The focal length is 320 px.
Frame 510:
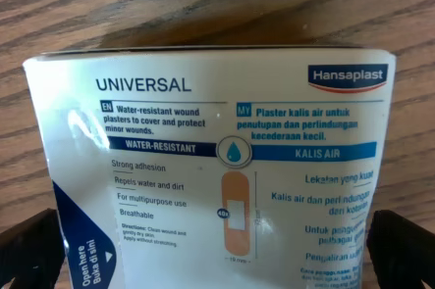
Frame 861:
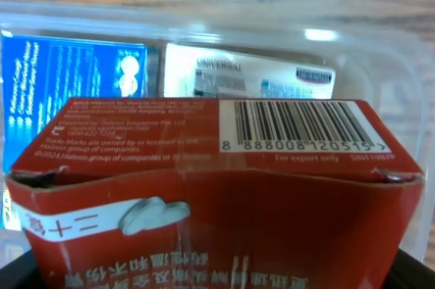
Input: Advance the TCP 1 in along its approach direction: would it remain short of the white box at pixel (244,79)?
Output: yes
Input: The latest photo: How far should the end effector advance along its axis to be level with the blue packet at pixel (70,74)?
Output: approx. 3.5 in
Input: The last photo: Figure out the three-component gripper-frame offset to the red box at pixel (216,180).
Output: 0.0 in to the right, 1.5 in up and 1.1 in back
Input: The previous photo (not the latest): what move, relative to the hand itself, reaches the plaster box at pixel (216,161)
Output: 0.0 in to the right, 1.2 in up and 0.4 in back
